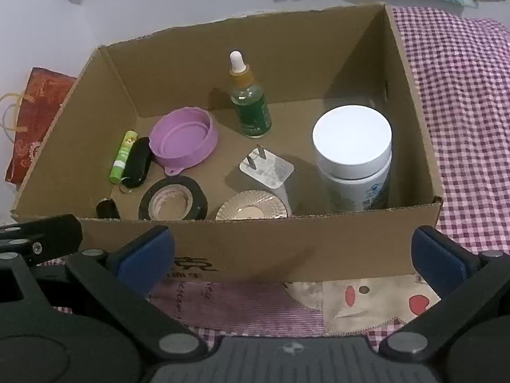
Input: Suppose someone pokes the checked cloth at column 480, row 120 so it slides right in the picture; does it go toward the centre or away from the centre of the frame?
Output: Away from the centre
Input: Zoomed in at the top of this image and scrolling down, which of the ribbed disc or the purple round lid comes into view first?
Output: The purple round lid
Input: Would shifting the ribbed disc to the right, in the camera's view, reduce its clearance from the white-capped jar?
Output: Yes
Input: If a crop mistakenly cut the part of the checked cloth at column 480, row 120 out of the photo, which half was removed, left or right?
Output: Right
